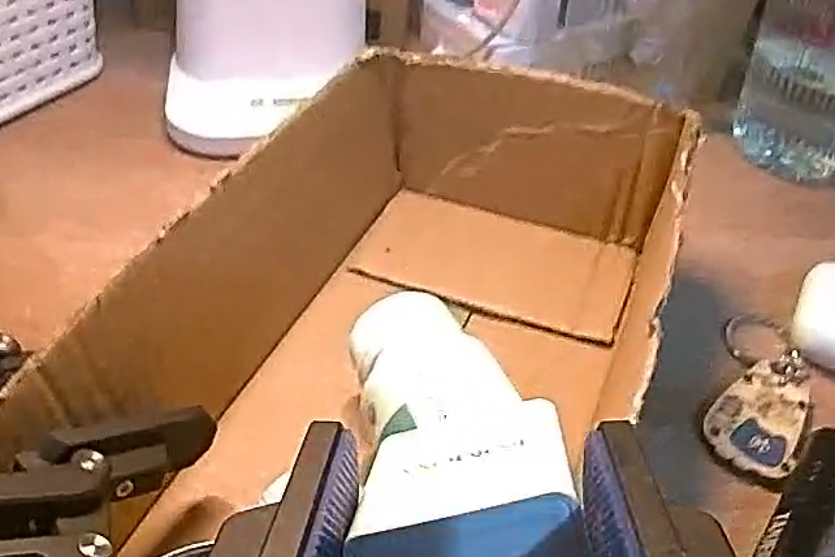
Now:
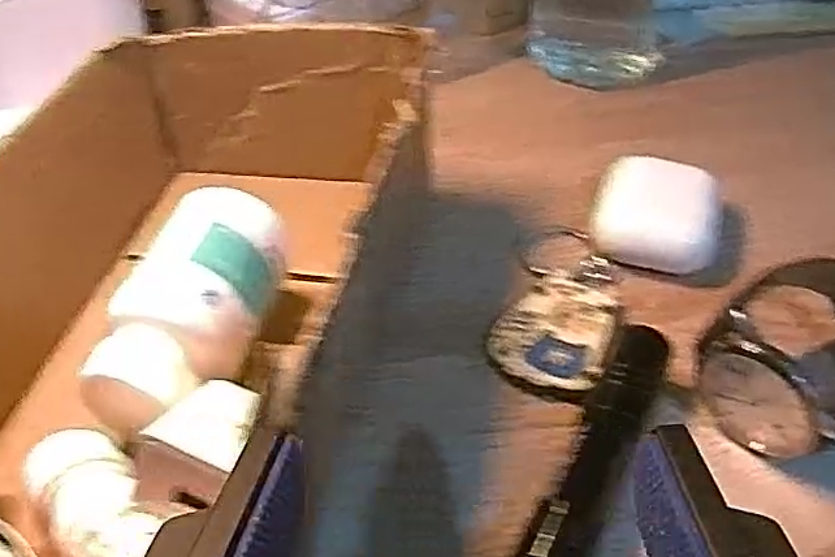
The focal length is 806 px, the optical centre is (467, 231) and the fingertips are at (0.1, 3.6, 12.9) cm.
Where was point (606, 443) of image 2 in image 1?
[806, 535]
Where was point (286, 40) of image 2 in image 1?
[549, 91]
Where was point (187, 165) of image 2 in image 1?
[412, 185]
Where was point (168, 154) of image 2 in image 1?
[396, 170]
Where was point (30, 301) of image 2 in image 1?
[262, 303]
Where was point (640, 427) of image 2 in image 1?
[832, 523]
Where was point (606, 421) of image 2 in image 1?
[805, 513]
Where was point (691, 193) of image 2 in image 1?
out of view
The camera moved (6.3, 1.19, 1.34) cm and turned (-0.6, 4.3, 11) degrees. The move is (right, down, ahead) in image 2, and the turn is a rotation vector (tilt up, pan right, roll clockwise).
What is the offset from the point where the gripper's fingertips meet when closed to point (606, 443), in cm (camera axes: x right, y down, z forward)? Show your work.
Same point in image 1: (806, 535)
Lens distortion: too large to triangulate
Depth ≈ 20.9 cm
Right of the camera ≈ 3.7 cm
Down from the camera ≈ 5.7 cm
From the fingertips = (right, down, depth) - fingertips = (3.7, 5.7, 20.9) - (0.1, 3.6, 12.9) = (3.6, 2.1, 8.0) cm
Between the fingers? no
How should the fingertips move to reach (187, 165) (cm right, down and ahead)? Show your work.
Same point in image 1: (412, 185)
Lens distortion: too large to triangulate
Depth ≈ 32.0 cm
Right of the camera ≈ -11.6 cm
Down from the camera ≈ -2.7 cm
From the fingertips = (right, down, depth) - fingertips = (-11.6, -2.7, 32.0) - (0.1, 3.6, 12.9) = (-11.7, -6.3, 19.1) cm
Between the fingers? no
